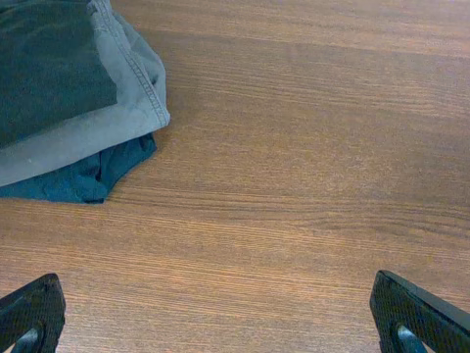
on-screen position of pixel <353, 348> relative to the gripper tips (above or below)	Below
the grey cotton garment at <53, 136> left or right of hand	Left
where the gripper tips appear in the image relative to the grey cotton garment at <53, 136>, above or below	Below
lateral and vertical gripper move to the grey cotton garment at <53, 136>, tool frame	Left by 16.6 cm, then down by 3.0 cm
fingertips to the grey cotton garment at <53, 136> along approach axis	22.9 cm
